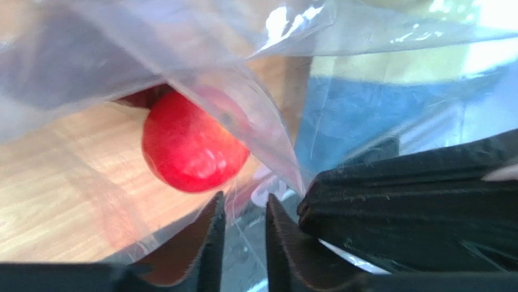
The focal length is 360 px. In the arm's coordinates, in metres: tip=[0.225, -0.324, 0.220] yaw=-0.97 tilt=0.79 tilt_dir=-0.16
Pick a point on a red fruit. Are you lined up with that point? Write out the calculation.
Red fruit: at (190, 148)
Spot straight below the gripper: (112, 109)
Error right in the image ≈ 0.027 m
Error up in the image ≈ -0.012 m
Image right, in the arm's axes = (cos(yaw), sin(yaw)) = (cos(-0.97), sin(-0.97)) = (0.565, -0.825)
Image up, in the arm's axes = (-sin(yaw), cos(yaw)) = (0.825, 0.565)
Move = error right × image right + error up × image up = 0.027 × (0.565, -0.825) + (-0.012) × (0.825, 0.565) = (0.005, -0.029) m
Target = tip + move = (0.225, -0.324) + (0.005, -0.029) = (0.230, -0.353) m
Length of the move = √(0.005² + (-0.029)²) = 0.029 m
Lined up (within 0.02 m)? 0.029 ≥ 0.02, so no
